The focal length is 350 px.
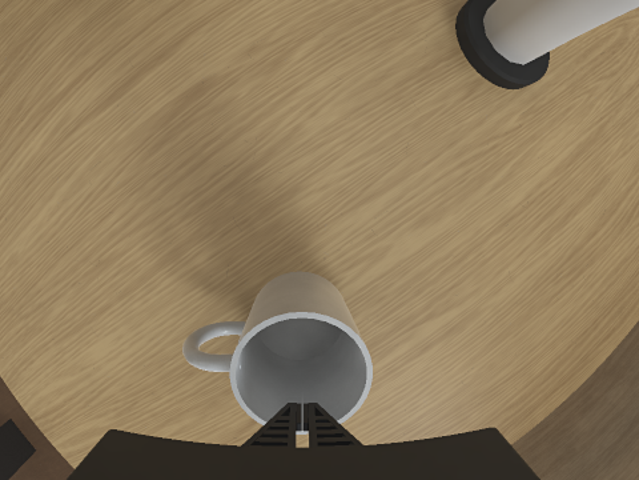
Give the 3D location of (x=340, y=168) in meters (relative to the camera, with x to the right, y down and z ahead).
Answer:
(0.015, -0.051, 0.246)

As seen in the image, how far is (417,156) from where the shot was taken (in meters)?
0.249

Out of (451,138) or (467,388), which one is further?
(467,388)

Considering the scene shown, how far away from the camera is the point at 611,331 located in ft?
0.937

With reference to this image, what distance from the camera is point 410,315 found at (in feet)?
0.862

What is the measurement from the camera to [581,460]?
365 millimetres

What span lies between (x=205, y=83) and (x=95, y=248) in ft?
0.520

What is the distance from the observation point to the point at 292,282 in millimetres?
221

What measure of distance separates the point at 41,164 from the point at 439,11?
0.366m

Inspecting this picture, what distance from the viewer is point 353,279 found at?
25.6 cm

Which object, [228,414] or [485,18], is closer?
[485,18]

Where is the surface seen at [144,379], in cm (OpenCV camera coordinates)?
(-14.9, 12.1, 25.4)

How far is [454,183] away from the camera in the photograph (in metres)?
0.253

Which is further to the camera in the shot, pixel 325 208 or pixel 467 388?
pixel 467 388

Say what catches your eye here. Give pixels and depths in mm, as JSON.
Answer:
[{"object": "mug", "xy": [292, 351], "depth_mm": 255}]

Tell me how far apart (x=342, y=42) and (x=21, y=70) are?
0.300 metres

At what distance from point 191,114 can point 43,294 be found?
0.689 ft

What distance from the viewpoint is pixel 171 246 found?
24.4 centimetres
